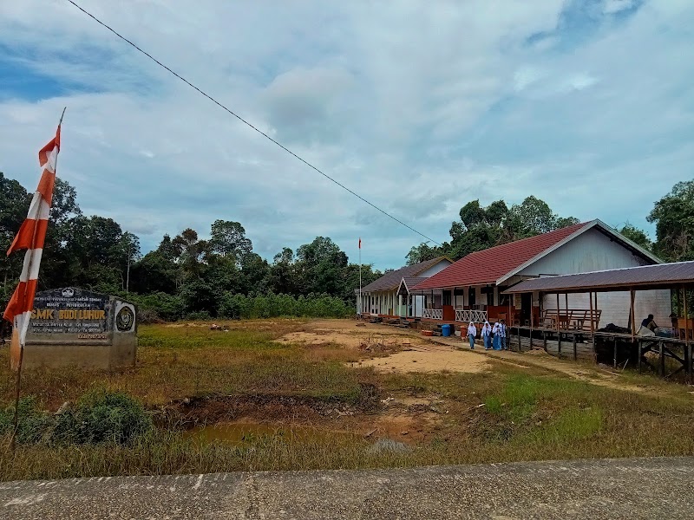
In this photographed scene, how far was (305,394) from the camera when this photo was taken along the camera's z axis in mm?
10727

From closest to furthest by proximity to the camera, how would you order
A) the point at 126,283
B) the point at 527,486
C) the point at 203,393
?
the point at 527,486
the point at 203,393
the point at 126,283

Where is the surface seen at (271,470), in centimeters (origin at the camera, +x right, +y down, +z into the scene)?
(-66, 183, 423)

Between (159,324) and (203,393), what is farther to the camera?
(159,324)

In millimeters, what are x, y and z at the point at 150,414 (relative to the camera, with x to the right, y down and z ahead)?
(-3207, 2528, 7941)

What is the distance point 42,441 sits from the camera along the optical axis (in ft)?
19.6

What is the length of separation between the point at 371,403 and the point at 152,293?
4218cm

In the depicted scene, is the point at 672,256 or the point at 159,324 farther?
the point at 159,324

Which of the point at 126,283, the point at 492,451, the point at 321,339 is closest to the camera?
the point at 492,451

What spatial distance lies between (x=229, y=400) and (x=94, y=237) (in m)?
44.1

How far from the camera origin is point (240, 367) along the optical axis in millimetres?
14227

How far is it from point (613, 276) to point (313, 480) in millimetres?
14239

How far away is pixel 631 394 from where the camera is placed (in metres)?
9.91

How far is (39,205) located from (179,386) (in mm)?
6764

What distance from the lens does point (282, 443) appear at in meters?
6.10

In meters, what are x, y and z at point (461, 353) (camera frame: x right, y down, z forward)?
(4.55, 3.69, 19.27)

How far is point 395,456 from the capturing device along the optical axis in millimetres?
4895

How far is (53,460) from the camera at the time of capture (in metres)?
4.36

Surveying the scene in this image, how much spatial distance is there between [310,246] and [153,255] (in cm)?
1945

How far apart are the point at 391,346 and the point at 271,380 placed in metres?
10.1

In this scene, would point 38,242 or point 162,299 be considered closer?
point 38,242

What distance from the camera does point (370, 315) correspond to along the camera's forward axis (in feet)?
153

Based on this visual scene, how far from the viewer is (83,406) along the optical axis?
7.43 meters
